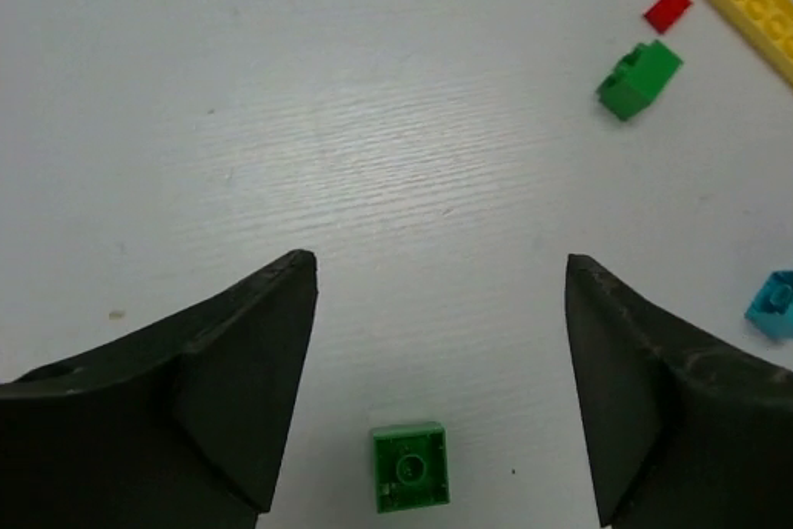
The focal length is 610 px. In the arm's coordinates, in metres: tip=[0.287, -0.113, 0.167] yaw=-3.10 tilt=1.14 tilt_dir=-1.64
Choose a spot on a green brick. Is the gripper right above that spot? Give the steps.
Green brick: at (408, 452)
Spot straight below the gripper: (378, 304)
Gap right in the picture ≈ 0.013 m
Gap up in the picture ≈ -0.065 m
Picture right, in the arm's axes = (cos(yaw), sin(yaw)) = (cos(-3.10), sin(-3.10)) = (-0.999, -0.042)
Picture up, in the arm's axes = (-sin(yaw), cos(yaw)) = (0.042, -0.999)
Move = gap right × picture right + gap up × picture up = 0.013 × (-0.999, -0.042) + (-0.065) × (0.042, -0.999) = (-0.016, 0.064) m
Target = tip + move = (0.287, -0.113) + (-0.016, 0.064) = (0.271, -0.049) m
Distance to move = √((-0.016)² + 0.064²) = 0.066 m
Lined up (within 0.02 m)? 0.066 ≥ 0.02, so no
